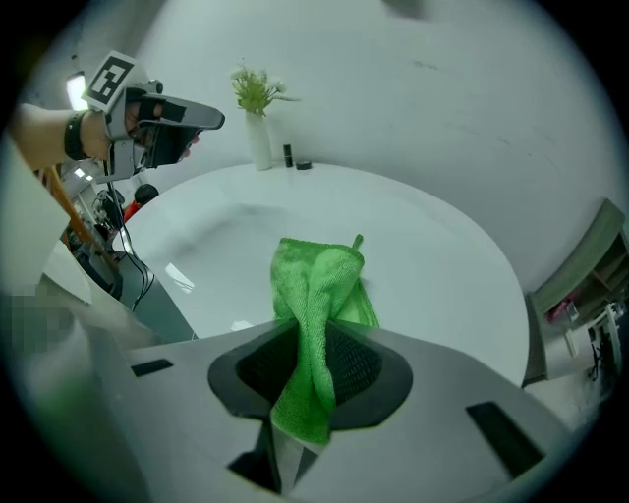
How far off is point (370, 288) from whoever took this picture? Report lengths in cm. Format: JSON
Answer: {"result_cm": 14.0}
Distance of point (323, 365) from the lens? Report lengths in cm. Format: JSON
Answer: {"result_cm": 9.4}
Point (324, 269) is it farther from camera than point (312, 205)? Format: JSON
Answer: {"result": false}
